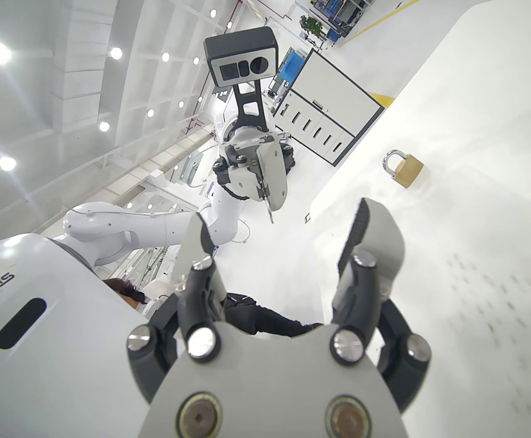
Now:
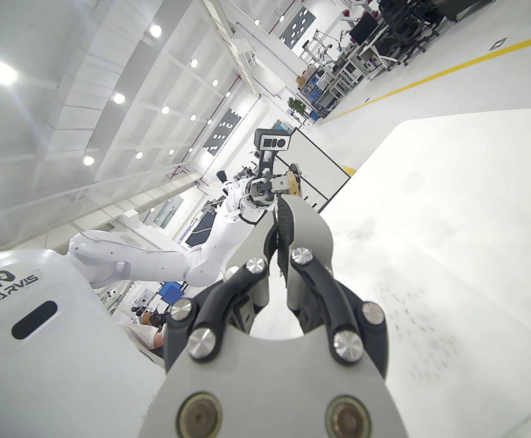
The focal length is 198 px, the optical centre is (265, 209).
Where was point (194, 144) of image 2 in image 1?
[203, 92]
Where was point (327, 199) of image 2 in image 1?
[353, 136]
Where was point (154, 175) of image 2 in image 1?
[171, 133]
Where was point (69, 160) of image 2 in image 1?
[86, 128]
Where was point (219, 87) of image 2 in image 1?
[218, 18]
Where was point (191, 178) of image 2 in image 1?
[206, 131]
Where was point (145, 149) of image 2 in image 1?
[155, 105]
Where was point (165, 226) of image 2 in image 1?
[191, 182]
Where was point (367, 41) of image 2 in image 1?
out of view
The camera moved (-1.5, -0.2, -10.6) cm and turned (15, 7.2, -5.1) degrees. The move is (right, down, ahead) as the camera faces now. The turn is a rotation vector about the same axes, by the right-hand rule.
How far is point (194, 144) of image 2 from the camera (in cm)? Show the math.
In image 1: (203, 92)
Lens distortion: small
Corrected for the turn = (203, 92) rotated by (-15, -7.2, 5.1) degrees = (191, 145)
Shift in x = 191 - 194 = -3 px, too small to triangulate
Depth by eye ~ 631.2 cm
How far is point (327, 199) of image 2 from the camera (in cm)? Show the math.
In image 1: (353, 136)
Lens distortion: small
Corrected for the turn = (353, 136) rotated by (-15, -7.2, 5.1) degrees = (324, 199)
Shift in x = 324 - 327 = -3 px, too small to triangulate
Depth by eye ~ 229.2 cm
